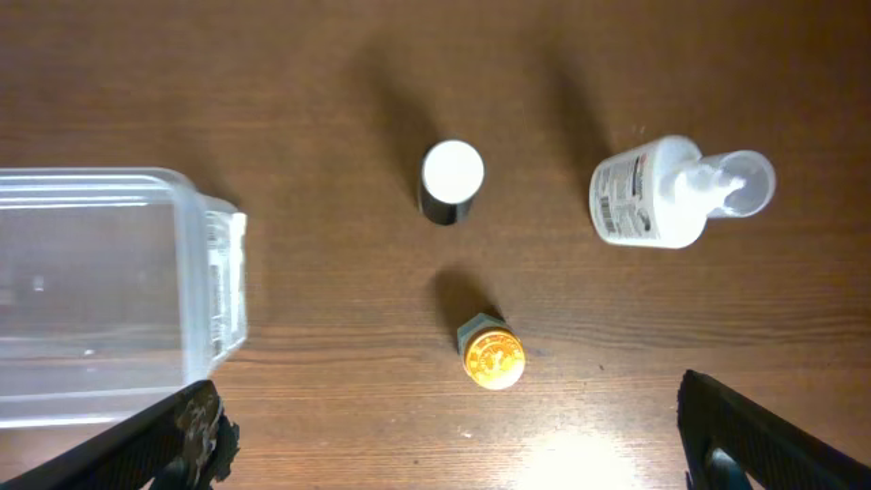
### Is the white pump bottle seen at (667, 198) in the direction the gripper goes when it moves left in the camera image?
no

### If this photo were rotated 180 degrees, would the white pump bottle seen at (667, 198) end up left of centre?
yes

